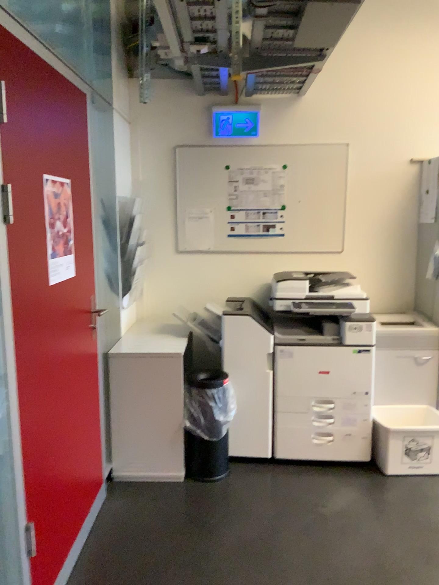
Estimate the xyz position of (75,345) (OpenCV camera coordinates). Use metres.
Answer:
(-0.66, 0.27, 2.23)

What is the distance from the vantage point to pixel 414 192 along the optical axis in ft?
11.2

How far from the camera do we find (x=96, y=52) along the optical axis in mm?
2877

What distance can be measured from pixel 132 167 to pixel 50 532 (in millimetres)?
2149

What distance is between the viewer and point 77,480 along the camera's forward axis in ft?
7.29

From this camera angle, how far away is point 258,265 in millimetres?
3520

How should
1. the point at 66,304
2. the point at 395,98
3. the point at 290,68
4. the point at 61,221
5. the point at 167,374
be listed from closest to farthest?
the point at 61,221 → the point at 66,304 → the point at 290,68 → the point at 167,374 → the point at 395,98

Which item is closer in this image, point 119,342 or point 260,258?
point 119,342

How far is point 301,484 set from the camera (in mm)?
2793

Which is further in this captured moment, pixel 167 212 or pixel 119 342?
pixel 167 212

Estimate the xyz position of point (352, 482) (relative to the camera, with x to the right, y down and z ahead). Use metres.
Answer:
(0.77, 1.13, 2.81)

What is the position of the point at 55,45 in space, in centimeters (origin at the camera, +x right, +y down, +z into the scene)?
(-96, -141, 284)

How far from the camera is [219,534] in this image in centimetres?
236

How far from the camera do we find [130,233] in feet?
10.1

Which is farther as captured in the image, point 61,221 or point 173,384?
point 173,384

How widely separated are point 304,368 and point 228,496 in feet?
2.76

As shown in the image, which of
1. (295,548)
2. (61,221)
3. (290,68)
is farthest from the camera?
(290,68)

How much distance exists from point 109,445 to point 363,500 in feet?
4.73

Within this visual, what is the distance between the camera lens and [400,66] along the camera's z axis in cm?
330

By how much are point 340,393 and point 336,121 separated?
1839mm

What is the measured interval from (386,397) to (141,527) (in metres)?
1.69

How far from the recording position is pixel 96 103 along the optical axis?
263 cm

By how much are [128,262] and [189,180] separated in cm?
79
